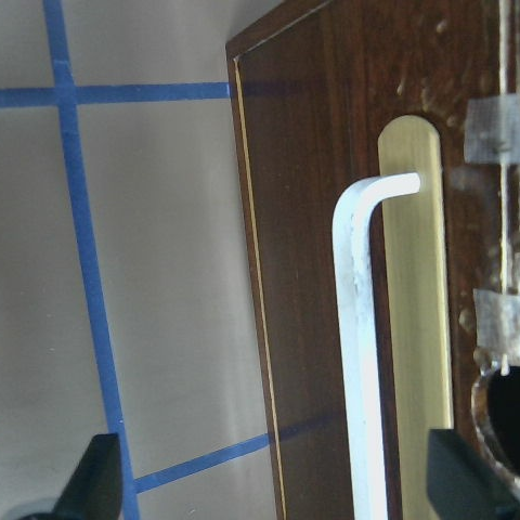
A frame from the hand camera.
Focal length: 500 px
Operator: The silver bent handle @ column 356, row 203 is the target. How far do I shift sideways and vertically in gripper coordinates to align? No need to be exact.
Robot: right by 3 centimeters, up by 8 centimeters
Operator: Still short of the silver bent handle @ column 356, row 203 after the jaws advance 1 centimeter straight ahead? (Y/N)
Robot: Y
